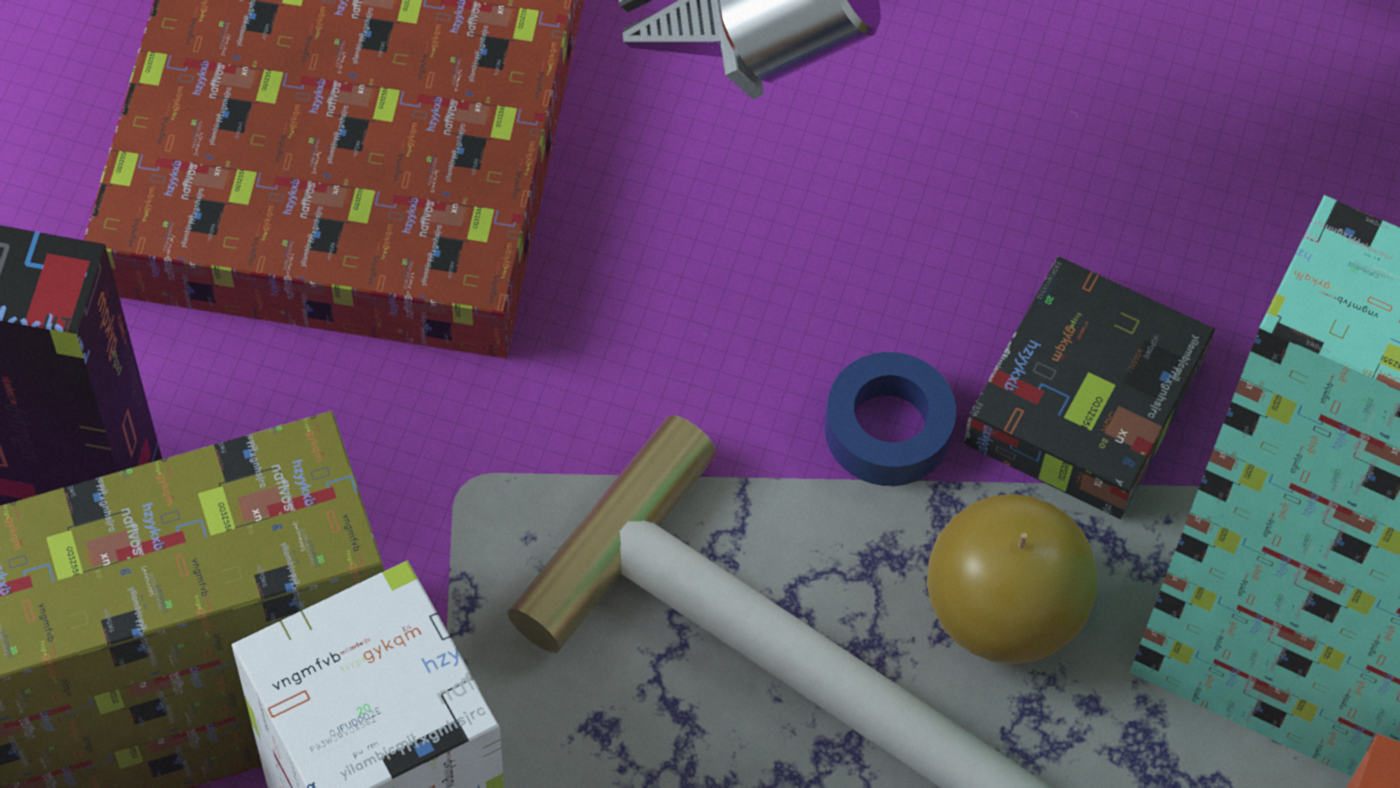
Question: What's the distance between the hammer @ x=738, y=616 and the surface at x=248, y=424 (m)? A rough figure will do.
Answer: 0.2 m.

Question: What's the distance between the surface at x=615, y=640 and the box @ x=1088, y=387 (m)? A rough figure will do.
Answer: 0.2 m.

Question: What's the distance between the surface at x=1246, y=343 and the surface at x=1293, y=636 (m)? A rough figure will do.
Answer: 0.2 m.

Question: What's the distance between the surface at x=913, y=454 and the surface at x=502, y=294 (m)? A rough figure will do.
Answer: 0.2 m.

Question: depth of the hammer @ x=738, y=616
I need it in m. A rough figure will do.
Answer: 1.3 m.

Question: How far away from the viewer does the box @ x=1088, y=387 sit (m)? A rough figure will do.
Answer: 1.4 m.

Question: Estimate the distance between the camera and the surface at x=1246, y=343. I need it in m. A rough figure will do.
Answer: 1.4 m.

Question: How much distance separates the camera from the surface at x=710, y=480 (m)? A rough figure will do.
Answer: 1.4 m.

